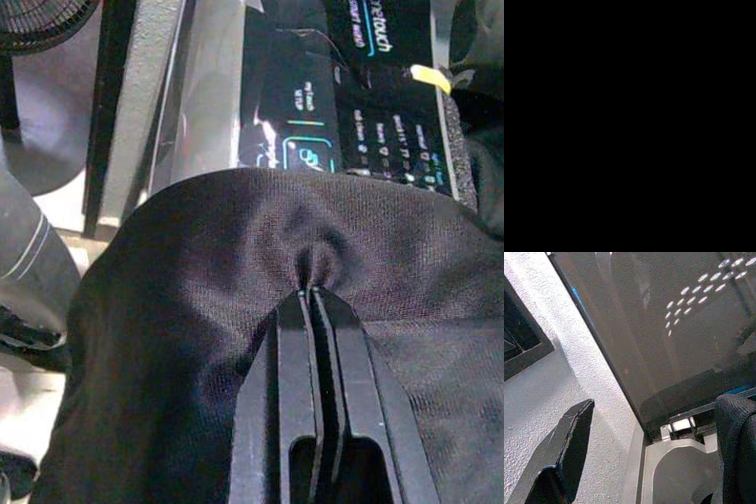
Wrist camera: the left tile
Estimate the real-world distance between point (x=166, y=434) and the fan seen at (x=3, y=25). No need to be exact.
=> About 28 in.
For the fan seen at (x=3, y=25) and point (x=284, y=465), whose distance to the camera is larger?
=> The fan seen at (x=3, y=25).
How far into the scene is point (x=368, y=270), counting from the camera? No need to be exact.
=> About 5 in.
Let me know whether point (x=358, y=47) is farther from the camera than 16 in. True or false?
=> False.
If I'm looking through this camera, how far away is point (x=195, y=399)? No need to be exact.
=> About 4 in.
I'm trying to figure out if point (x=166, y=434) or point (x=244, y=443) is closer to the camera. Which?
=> Point (x=244, y=443).
